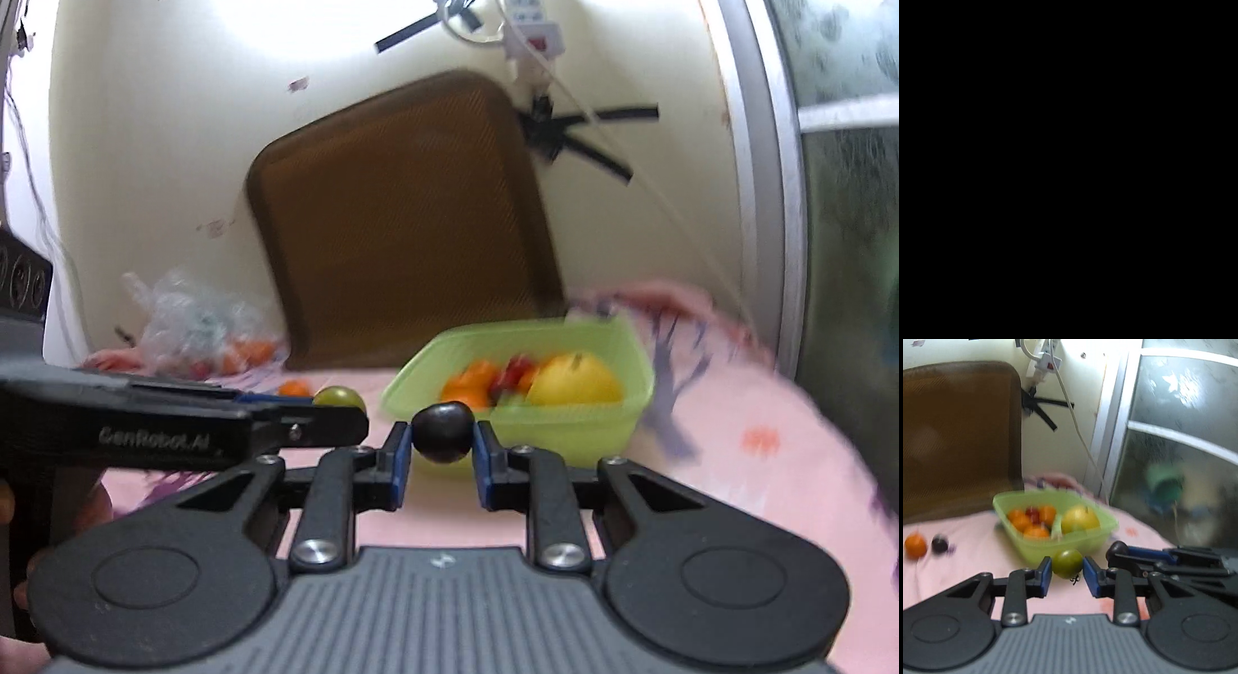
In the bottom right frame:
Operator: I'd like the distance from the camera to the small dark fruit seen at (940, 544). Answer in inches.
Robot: About 9 inches.
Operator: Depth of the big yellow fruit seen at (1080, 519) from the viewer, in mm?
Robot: Depth: 294 millimeters.
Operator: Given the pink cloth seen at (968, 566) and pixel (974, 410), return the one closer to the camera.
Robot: That would be the pink cloth seen at (968, 566).
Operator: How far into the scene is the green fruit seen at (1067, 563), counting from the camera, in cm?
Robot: Somewhere near 14 centimeters.
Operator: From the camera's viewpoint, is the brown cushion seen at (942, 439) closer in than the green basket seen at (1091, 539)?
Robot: No
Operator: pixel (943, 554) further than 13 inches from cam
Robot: No
